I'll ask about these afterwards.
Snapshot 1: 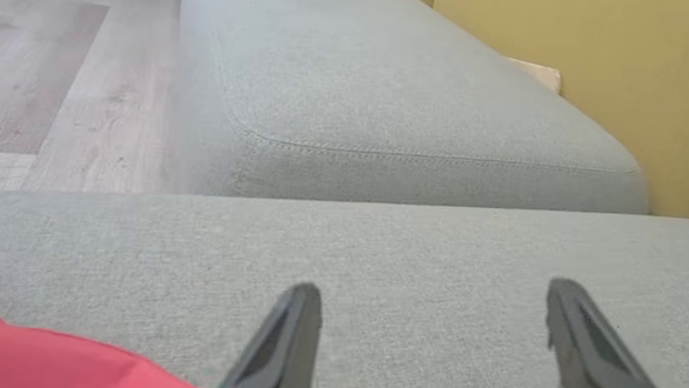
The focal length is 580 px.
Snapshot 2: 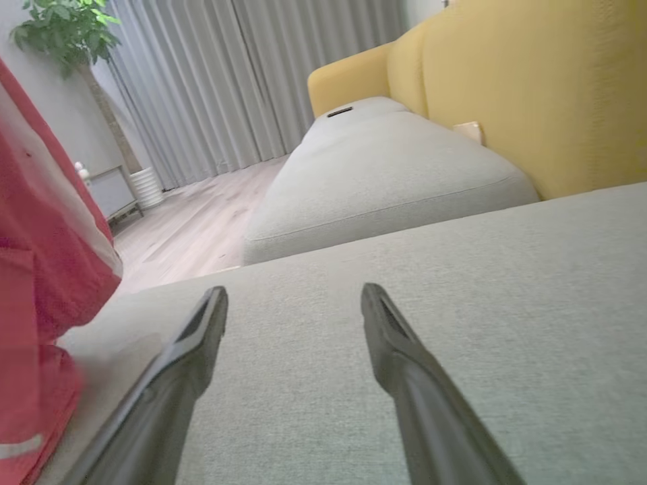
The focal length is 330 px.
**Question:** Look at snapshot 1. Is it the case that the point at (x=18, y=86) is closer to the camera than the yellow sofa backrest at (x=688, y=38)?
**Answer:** No.

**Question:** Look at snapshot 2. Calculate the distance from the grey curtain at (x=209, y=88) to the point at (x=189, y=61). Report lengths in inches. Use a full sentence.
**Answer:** The grey curtain at (x=209, y=88) and the point at (x=189, y=61) sit about 12.7 in from each other.

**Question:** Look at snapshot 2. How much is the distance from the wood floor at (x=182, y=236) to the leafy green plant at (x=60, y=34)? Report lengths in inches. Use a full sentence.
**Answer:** The segment joining the wood floor at (x=182, y=236) and the leafy green plant at (x=60, y=34) has a length of 85.0 in.

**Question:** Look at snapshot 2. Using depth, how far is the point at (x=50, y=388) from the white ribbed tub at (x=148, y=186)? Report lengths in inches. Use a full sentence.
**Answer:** The straight-line distance between the point at (x=50, y=388) and the white ribbed tub at (x=148, y=186) is 133.6 in.

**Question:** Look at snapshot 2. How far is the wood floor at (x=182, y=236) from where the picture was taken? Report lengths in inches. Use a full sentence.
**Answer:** From the look of it, the wood floor at (x=182, y=236) is 80.4 in from the camera.

